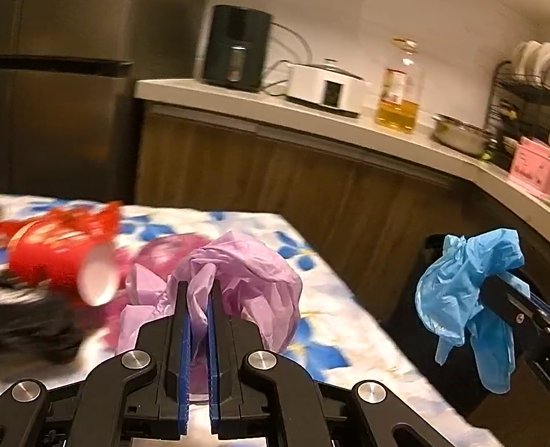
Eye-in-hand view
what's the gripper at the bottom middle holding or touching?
looks like a crumpled pinkish-purple plastic bag

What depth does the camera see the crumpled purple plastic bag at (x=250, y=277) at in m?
About 0.131 m.

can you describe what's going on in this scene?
it's a kitchen with a cloth with blue flowers in front, where crumpled bags and a red cylinder are lying around. a second black gripper on the right has a light blue bag near a dark bin. behind that there's a pale counter with a white cooker, a bottle of yellow liquid and a dish rack.

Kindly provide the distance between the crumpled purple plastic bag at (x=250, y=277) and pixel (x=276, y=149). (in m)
Straight line: 0.826 m.

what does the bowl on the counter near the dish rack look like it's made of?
it looks like it's made of shiny metal, probably stainless steel.

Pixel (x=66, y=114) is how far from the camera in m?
Approximately 0.777 m.

